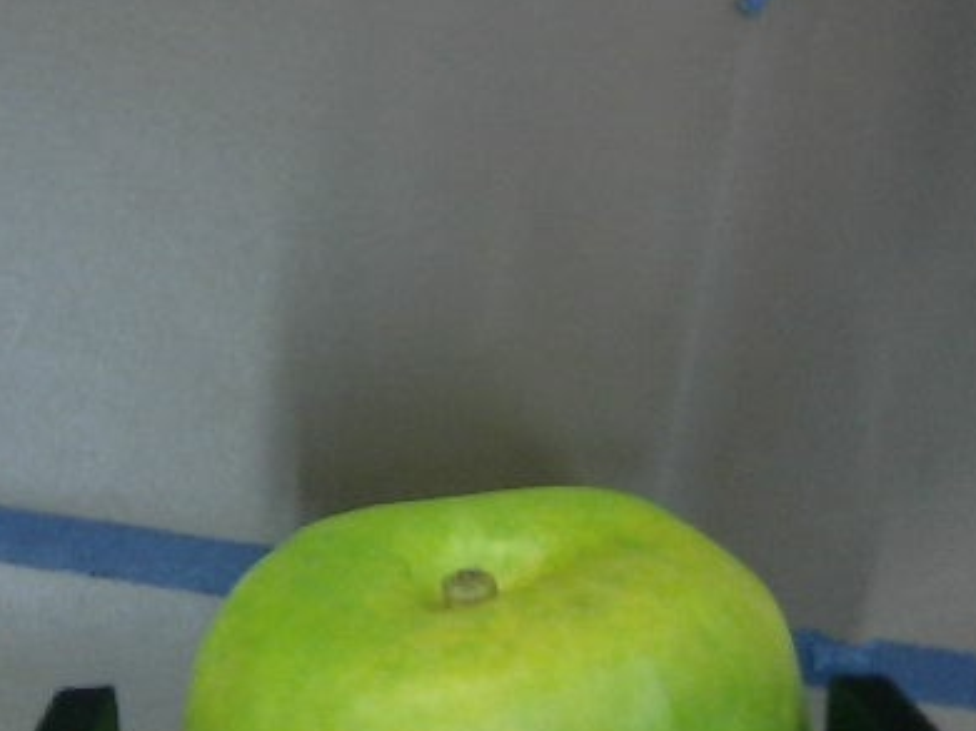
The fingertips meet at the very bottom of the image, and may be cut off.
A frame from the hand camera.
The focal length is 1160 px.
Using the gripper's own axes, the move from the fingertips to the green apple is zero inches right, one inch up and one inch back.
